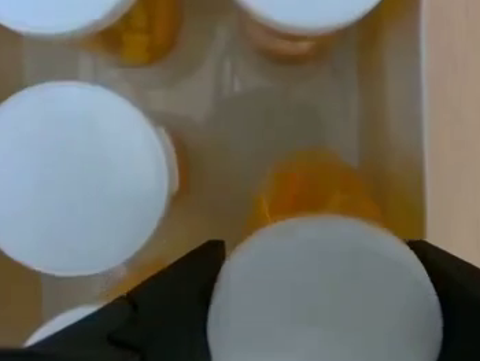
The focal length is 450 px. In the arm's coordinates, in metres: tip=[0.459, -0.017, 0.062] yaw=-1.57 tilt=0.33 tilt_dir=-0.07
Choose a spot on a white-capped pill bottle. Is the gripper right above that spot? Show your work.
White-capped pill bottle: pixel (325, 312)
Going straight down, the gripper lands at: (319, 260)
Gap right in the image ~ -0.003 m
Gap up in the image ~ -0.003 m
Image right, in the arm's axes = (cos(yaw), sin(yaw)) = (cos(-1.57), sin(-1.57)) = (0.001, -1.000)
Image up, in the arm's axes = (-sin(yaw), cos(yaw)) = (1.000, 0.001)
Move = gap right * image right + gap up * image up = -0.003 * (0.001, -1.000) + (-0.003) * (1.000, 0.001) = (-0.003, 0.003) m
Target = tip + move = (0.459, -0.017) + (-0.003, 0.003) = (0.456, -0.014) m
Distance to move = sqrt((-0.003)**2 + 0.003**2) = 0.004 m
Lined up (within 0.02 m)? 0.004 < 0.02, so yes
